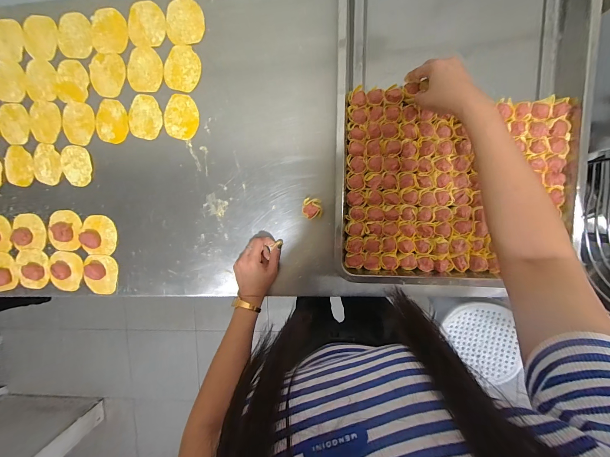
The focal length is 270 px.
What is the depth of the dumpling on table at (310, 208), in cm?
51.1
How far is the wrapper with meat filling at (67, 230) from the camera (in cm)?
56.0
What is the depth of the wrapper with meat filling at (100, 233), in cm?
55.9
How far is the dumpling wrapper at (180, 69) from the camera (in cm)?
52.5
